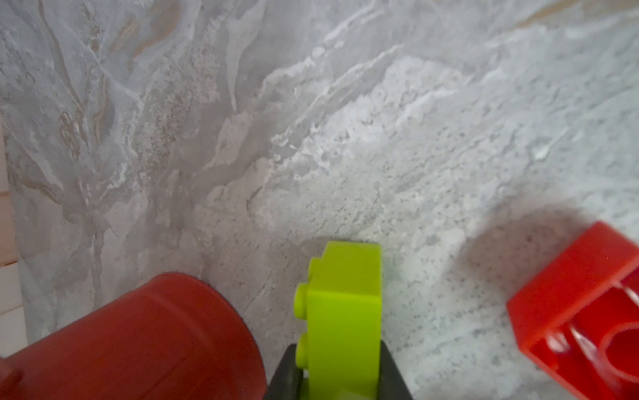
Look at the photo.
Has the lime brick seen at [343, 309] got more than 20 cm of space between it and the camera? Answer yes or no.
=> No
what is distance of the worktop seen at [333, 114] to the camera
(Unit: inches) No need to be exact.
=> It's about 4 in away.
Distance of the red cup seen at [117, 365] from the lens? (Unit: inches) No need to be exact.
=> About 4 in.
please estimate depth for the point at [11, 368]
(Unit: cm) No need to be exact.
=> It's roughly 9 cm from the lens.
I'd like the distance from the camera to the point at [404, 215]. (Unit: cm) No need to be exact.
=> Depth: 9 cm.
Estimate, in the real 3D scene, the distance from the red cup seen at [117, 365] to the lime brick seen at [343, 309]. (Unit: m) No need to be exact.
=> Straight line: 0.09 m.
